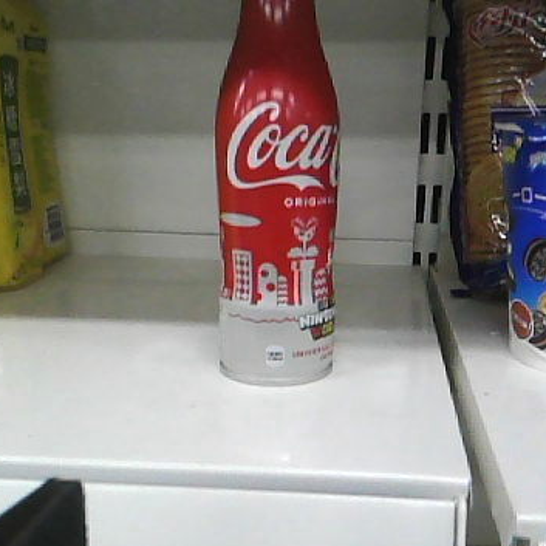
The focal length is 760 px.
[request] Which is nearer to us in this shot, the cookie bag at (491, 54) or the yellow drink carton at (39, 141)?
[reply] The cookie bag
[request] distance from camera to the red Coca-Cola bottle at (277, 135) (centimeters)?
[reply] 29.7 centimetres
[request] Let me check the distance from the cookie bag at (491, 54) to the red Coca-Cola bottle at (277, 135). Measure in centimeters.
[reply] 21.5 centimetres
